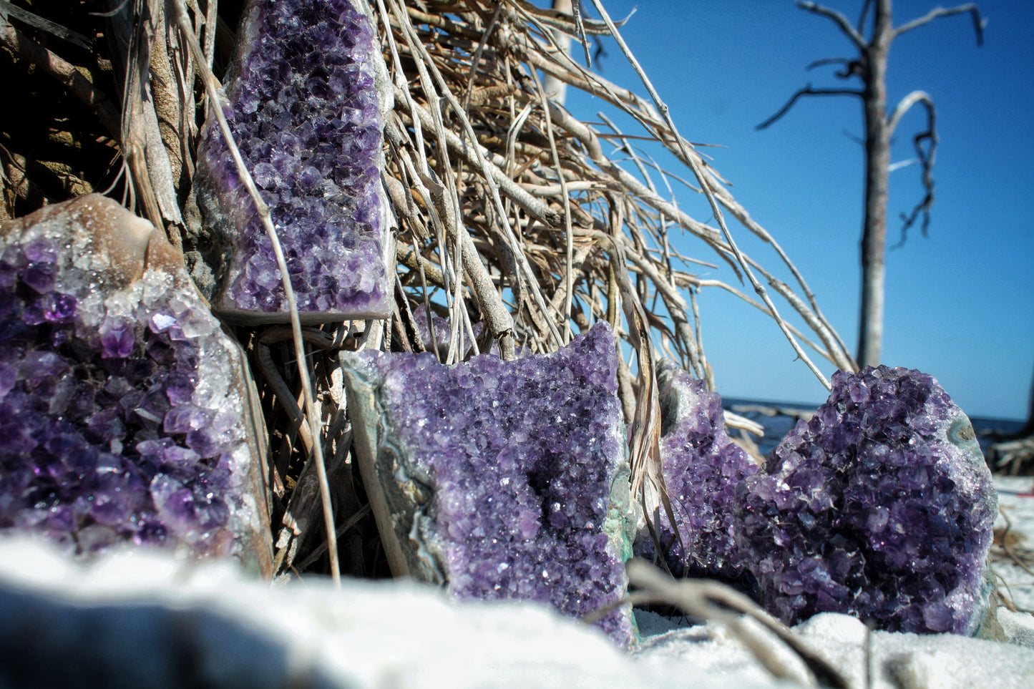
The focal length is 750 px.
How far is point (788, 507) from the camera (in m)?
0.354
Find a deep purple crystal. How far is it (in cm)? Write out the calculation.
Location: (516, 471)
Opposite edges: (429, 353), (631, 638)
Apparent size = √((631 − 429)² + (638 − 353)²) = 349 px
Actual size ≈ 15.5 cm
Distance from the camera = focal length × actual size / apparent size = 750 × 15.5 / 349 = 33.3 cm
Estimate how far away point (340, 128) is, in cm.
35.9
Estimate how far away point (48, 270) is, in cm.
28.6
